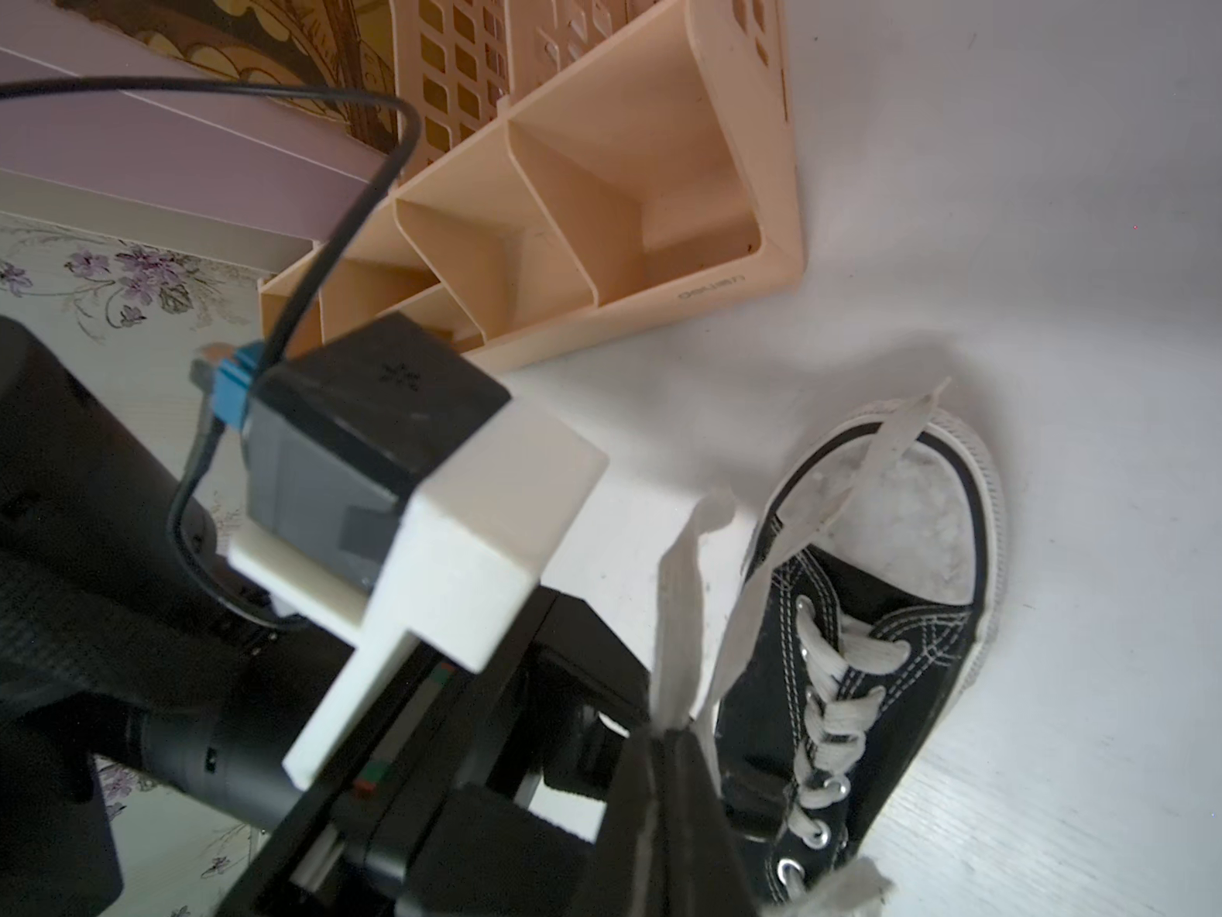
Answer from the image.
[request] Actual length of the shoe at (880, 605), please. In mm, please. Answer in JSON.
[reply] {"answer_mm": 156}
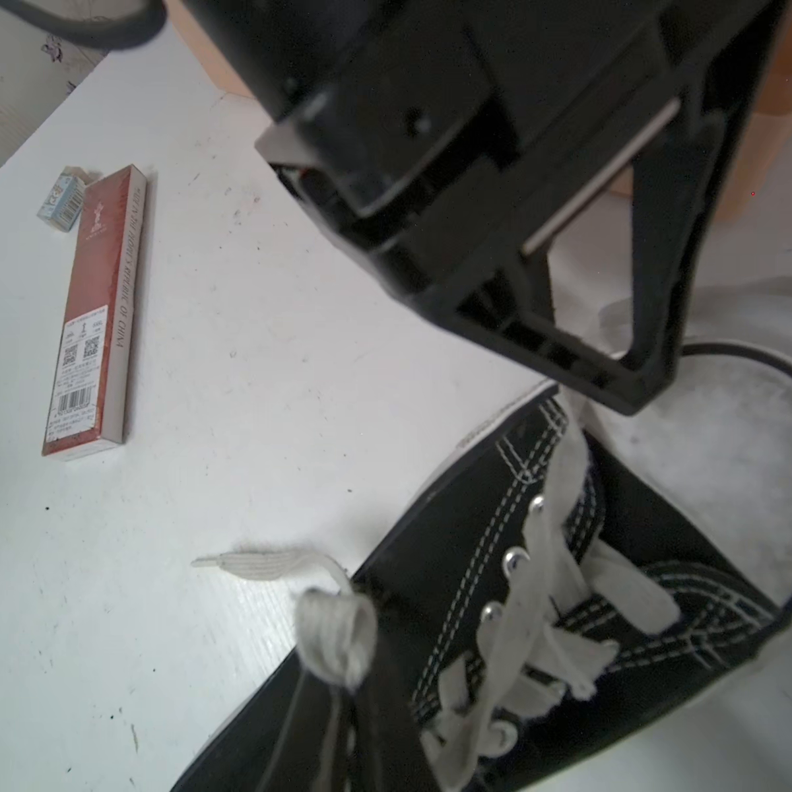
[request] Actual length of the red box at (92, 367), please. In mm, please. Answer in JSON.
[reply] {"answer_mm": 191}
